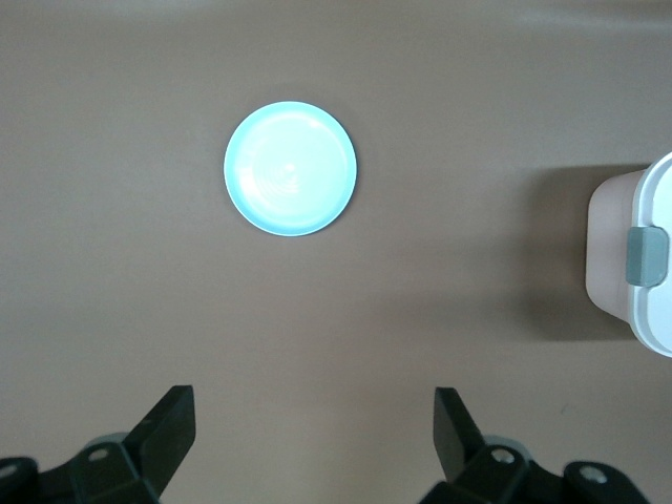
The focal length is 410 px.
What's the minimum gripper opening that fits around the light blue plate in meters? Digits only.
Answer: 0.18
Please tell me the depth of the light blue plate as seen from the camera. [meters] Digits only.
Answer: 0.58
